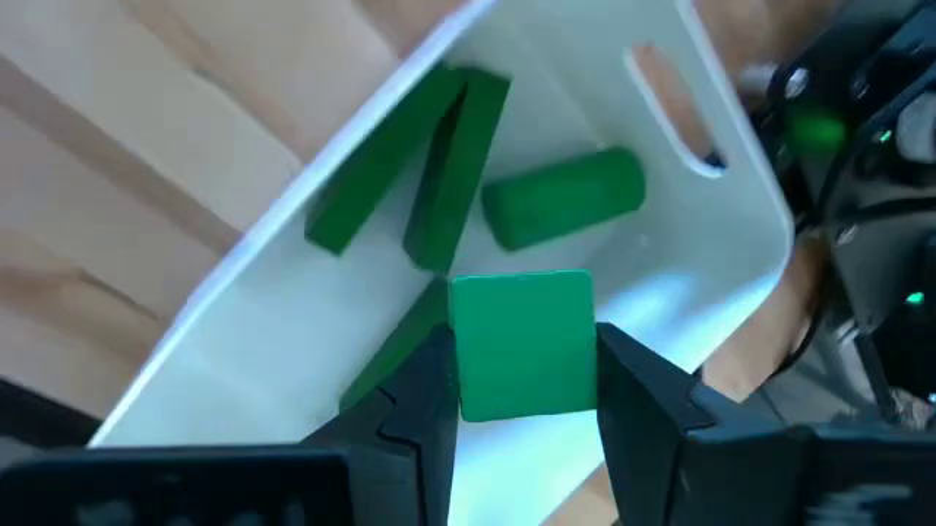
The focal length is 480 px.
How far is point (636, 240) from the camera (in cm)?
22.3
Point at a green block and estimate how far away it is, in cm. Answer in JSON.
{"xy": [522, 329], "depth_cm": 9.7}
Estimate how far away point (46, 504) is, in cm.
3.7
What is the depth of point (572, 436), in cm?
19.1
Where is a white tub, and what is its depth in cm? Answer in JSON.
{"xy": [688, 218], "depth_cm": 19.8}
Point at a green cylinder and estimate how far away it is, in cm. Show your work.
Location: (563, 193)
Opposite edges: (487, 221), (642, 172)
Size in pixels = sqrt((642 - 487)**2 + (221 - 172)**2) = 163 px
Actual size ~ 6.7 cm
Depth = focal length * actual size / size in pixels = 480 * 6.7 / 163 = 19.7 cm
